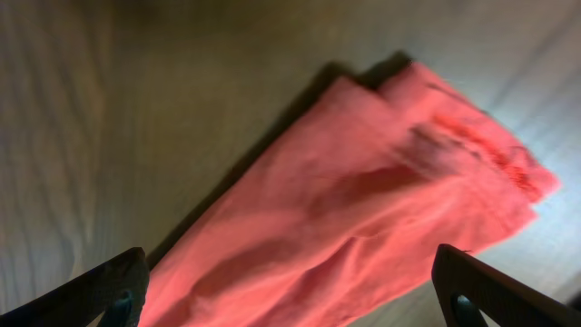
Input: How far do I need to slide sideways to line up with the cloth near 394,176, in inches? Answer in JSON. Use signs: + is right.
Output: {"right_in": 2.7}
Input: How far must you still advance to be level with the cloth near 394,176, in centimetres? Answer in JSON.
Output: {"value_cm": 9.8}
